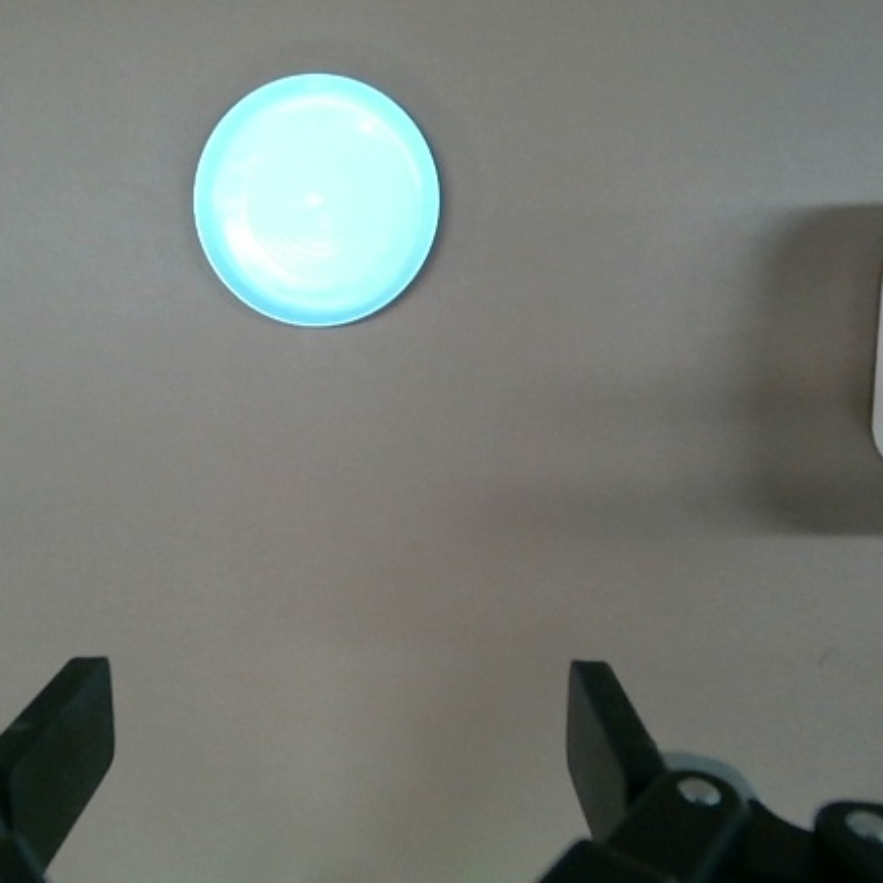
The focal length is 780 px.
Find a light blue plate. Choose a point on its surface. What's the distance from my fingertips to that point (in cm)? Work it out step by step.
Where the fingertips would meet: pixel (339, 704), depth ≈ 16.4 cm
Light blue plate: pixel (316, 182), depth ≈ 58.9 cm
Ahead = object depth − fingertip depth = 58.9 − 16.4 = 42.5 cm
Right of the fingertips ≈ -4.4 cm
Down from the fingertips ≈ -23.7 cm
Total distance = √(ahead² + right² + down²) = √(42.5² + (-4.4)² + (-23.7)²) = 48.9 cm
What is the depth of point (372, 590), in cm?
63.7
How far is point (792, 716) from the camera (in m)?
0.639
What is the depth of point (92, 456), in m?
0.631
